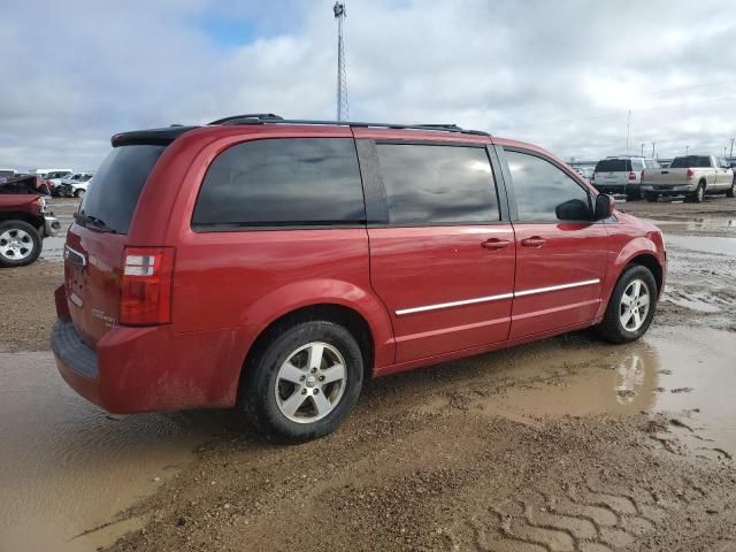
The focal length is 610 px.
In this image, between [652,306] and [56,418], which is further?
[652,306]

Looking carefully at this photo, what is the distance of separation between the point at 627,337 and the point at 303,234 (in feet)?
10.8

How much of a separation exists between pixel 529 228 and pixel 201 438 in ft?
8.38

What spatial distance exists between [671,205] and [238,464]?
23067 mm

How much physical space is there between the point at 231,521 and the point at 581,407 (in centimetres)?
234

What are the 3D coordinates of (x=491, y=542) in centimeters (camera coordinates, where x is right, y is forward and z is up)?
(52, 255, -111)

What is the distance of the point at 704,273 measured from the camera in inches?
338

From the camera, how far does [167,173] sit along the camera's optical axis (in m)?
3.00

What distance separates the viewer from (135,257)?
113 inches

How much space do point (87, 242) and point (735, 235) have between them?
13.8 metres

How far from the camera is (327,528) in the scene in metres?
2.66

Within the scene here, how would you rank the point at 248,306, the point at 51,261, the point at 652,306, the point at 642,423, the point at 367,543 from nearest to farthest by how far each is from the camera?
the point at 367,543, the point at 248,306, the point at 642,423, the point at 652,306, the point at 51,261

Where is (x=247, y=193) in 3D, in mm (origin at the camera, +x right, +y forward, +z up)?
(-621, 3164, 425)

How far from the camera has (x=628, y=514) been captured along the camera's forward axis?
2738 mm

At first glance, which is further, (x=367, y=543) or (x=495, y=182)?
(x=495, y=182)

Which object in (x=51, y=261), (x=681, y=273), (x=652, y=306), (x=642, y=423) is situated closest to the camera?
(x=642, y=423)

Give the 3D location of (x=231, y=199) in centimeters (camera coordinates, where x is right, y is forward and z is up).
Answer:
(-69, 311, 39)

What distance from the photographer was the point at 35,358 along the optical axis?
500cm

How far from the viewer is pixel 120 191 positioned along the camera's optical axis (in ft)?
10.7

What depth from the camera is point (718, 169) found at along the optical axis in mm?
24469

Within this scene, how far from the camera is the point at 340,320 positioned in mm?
3520

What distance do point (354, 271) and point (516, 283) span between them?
4.42ft
